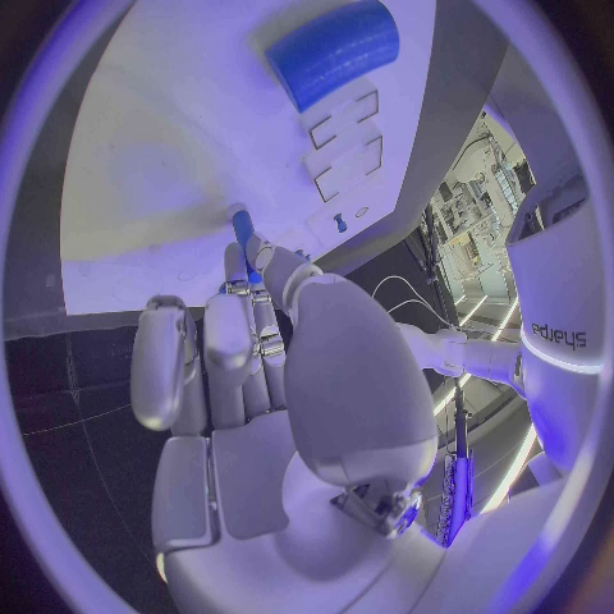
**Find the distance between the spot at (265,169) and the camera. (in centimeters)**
11.9 cm

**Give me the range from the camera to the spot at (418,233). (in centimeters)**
69.9 cm

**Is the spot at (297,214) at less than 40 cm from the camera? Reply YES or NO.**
YES

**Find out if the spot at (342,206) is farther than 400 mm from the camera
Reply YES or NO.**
NO

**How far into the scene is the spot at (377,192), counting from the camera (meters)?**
0.226 m

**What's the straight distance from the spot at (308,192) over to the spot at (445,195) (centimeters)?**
335.9 cm

